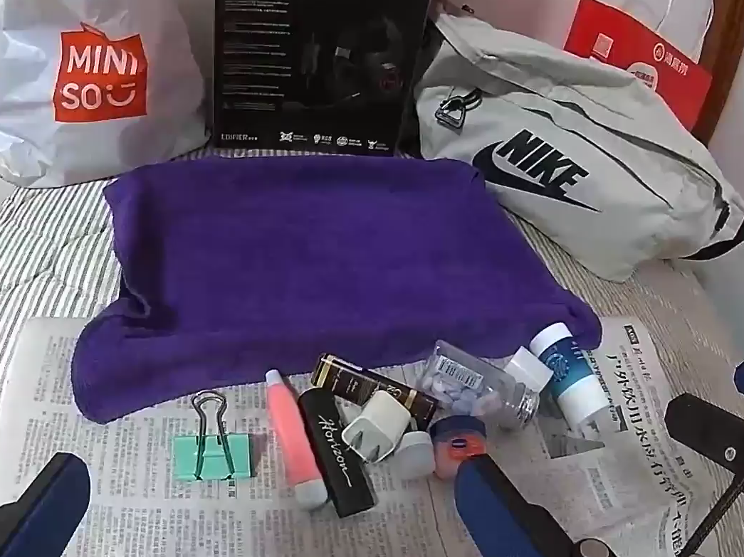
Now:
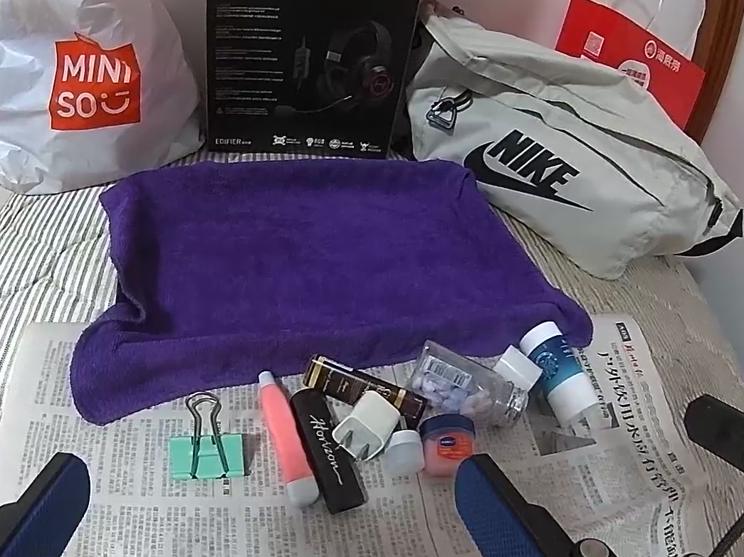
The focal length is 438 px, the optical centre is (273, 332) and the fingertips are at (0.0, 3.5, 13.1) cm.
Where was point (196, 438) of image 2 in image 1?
[201, 438]
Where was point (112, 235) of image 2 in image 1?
[116, 229]
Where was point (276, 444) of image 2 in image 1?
[283, 445]
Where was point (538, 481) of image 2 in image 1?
[549, 485]
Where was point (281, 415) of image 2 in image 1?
[289, 415]
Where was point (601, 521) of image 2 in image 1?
[611, 526]
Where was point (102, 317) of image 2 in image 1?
[104, 312]
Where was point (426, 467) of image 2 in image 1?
[437, 470]
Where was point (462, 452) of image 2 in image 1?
[470, 454]
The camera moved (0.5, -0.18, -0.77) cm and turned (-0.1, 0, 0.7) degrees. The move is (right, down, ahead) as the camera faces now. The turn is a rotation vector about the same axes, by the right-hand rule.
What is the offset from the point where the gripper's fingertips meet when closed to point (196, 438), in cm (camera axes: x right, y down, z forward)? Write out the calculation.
In image 1: (201, 438)
Lens distortion: small
With the camera's turn undone = (201, 438) rotated by (0.1, 0, -0.7) degrees = (202, 438)
Parallax in x = 202 - 196 = 6 px, too small to triangulate
Estimated depth ~ 24.5 cm
Right of the camera ~ -4.5 cm
Down from the camera ~ 6.1 cm
From the fingertips = (right, down, depth) - fingertips = (-4.5, 6.1, 24.5) - (0.0, 3.5, 13.1) = (-4.5, 2.6, 11.4) cm
Between the fingers? no
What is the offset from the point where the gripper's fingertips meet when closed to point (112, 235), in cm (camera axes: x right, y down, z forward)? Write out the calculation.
In image 1: (116, 229)
Lens distortion: small
With the camera's turn undone = (116, 229) rotated by (0.1, 0, -0.7) degrees = (115, 230)
Parallax in y = 230 - 235 = -5 px, too small to triangulate
Estimated depth ~ 32.2 cm
Right of the camera ~ -12.7 cm
Down from the camera ~ -7.6 cm
From the fingertips = (right, down, depth) - fingertips = (-12.7, -7.6, 32.2) - (0.0, 3.5, 13.1) = (-12.7, -11.1, 19.1) cm
Between the fingers? no
